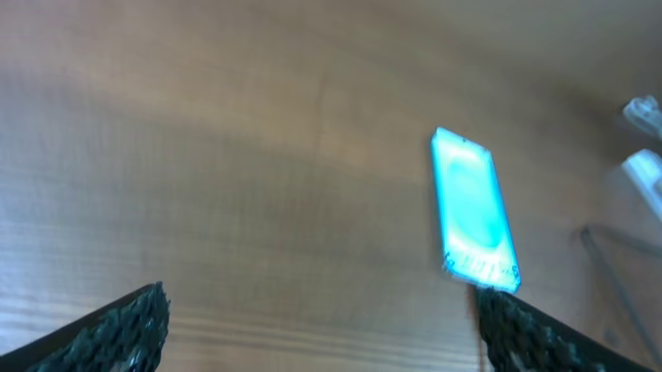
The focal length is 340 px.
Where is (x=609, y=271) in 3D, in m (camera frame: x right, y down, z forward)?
(0.282, 0.085, 0.337)

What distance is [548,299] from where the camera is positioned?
0.272 metres

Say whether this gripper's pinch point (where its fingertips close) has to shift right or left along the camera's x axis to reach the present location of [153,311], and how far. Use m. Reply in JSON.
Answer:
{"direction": "left", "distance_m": 0.046}

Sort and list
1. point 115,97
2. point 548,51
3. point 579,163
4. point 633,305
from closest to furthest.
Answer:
point 115,97, point 633,305, point 579,163, point 548,51

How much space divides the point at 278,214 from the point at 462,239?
142mm

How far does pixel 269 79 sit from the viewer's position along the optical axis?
272mm

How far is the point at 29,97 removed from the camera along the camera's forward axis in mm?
178

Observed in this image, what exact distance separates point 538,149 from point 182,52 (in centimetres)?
41.4

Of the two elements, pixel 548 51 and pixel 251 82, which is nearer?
pixel 251 82

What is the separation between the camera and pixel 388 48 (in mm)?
396

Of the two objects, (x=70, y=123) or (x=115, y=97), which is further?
(x=115, y=97)

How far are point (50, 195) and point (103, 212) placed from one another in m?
0.024

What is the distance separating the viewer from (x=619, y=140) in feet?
1.941

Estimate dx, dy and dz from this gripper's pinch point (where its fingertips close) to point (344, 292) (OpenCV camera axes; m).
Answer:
(0.009, 0.028, 0.101)

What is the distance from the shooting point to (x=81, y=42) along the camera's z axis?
213 millimetres

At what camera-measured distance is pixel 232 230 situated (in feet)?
0.614

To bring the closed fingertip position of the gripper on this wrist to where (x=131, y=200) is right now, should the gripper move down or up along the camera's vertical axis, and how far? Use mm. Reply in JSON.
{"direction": "up", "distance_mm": 27}

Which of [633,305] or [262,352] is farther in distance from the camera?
[633,305]

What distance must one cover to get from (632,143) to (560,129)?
10.05 inches

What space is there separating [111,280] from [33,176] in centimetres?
6.5

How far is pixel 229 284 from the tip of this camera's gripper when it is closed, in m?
0.092

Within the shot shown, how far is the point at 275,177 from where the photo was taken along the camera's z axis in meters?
0.220

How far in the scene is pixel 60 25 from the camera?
21.3 centimetres

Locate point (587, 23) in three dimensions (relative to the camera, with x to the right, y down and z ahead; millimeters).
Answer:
(443, -285, 576)

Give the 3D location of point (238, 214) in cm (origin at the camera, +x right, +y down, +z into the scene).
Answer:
(-5.4, 1.6, 19.4)

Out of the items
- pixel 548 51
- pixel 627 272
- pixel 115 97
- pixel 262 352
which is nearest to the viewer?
pixel 262 352

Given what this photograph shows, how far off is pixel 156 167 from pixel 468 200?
235 mm
